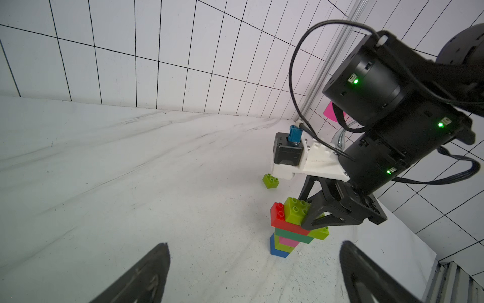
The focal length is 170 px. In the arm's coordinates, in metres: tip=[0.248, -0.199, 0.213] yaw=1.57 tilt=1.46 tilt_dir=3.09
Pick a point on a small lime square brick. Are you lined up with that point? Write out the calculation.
Small lime square brick: at (296, 207)
Going straight down, the gripper lands: below the image
Gap right in the image ~ 0.108 m
Gap up in the image ~ 0.121 m
Image right, in the arm's axes = (cos(yaw), sin(yaw)) = (cos(1.57), sin(1.57)) = (0.001, 1.000)
Image up, in the arm's axes = (-sin(yaw), cos(yaw)) = (-1.000, 0.001)
Move = gap right * image right + gap up * image up = 0.108 * (0.001, 1.000) + 0.121 * (-1.000, 0.001) = (-0.121, 0.108) m
Target = tip + move = (0.248, -0.199) + (-0.121, 0.108) = (0.127, -0.091) m
Length of the move = sqrt((-0.121)**2 + 0.108**2) = 0.162 m
Lined up (within 0.02 m)? 0.162 >= 0.02, so no
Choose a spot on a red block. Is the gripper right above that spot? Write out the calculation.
Red block: at (278, 219)
Going straight down, the gripper lands: below the image
Gap right in the image ~ 0.087 m
Gap up in the image ~ 0.111 m
Image right, in the arm's axes = (cos(yaw), sin(yaw)) = (cos(1.57), sin(1.57)) = (0.001, 1.000)
Image up, in the arm's axes = (-sin(yaw), cos(yaw)) = (-1.000, 0.001)
Move = gap right * image right + gap up * image up = 0.087 * (0.001, 1.000) + 0.111 * (-1.000, 0.001) = (-0.111, 0.087) m
Target = tip + move = (0.248, -0.199) + (-0.111, 0.087) = (0.137, -0.112) m
Length of the move = sqrt((-0.111)**2 + 0.087**2) = 0.141 m
Lined up (within 0.02 m)? 0.141 >= 0.02, so no
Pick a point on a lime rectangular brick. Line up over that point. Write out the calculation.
Lime rectangular brick: at (279, 246)
Going straight down, the gripper lands: below the image
Gap right in the image ~ 0.120 m
Gap up in the image ~ 0.109 m
Image right, in the arm's axes = (cos(yaw), sin(yaw)) = (cos(1.57), sin(1.57)) = (0.001, 1.000)
Image up, in the arm's axes = (-sin(yaw), cos(yaw)) = (-1.000, 0.001)
Move = gap right * image right + gap up * image up = 0.120 * (0.001, 1.000) + 0.109 * (-1.000, 0.001) = (-0.109, 0.120) m
Target = tip + move = (0.248, -0.199) + (-0.109, 0.120) = (0.139, -0.079) m
Length of the move = sqrt((-0.109)**2 + 0.120**2) = 0.162 m
Already lined up (within 0.02 m)? 0.162 >= 0.02, so no
